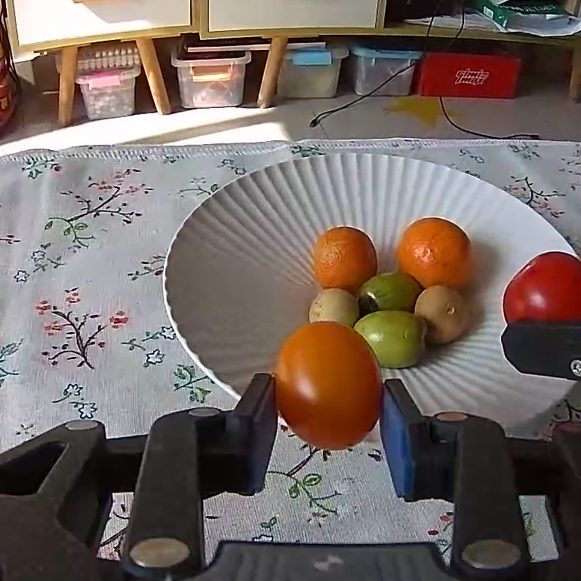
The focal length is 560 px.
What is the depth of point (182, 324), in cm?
23.2
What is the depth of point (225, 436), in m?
0.106
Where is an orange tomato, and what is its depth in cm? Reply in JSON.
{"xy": [325, 376], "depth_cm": 14.4}
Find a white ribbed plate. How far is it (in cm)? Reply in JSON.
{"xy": [241, 287], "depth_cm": 27.9}
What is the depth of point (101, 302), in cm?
29.2
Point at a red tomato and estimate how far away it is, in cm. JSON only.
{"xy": [555, 287], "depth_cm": 17.4}
